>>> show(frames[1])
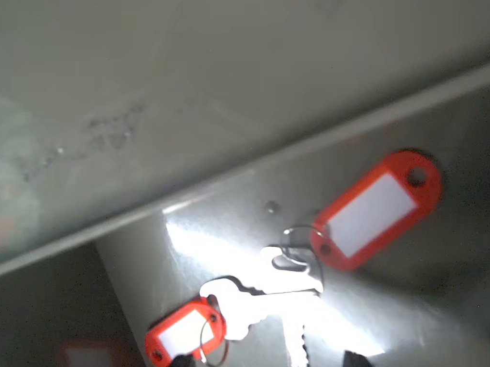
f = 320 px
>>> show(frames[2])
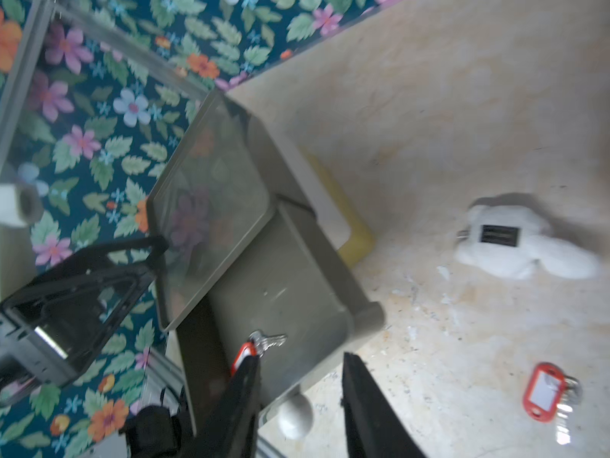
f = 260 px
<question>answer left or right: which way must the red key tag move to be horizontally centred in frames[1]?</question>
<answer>Left</answer>
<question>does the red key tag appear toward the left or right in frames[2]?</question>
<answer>Right</answer>
